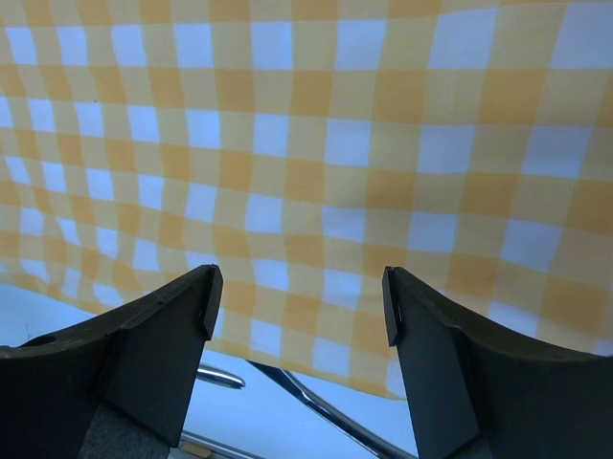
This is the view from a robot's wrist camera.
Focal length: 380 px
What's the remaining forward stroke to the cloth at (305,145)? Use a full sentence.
The along-axis distance from the fingertips to the cloth works out to 10.3 cm.
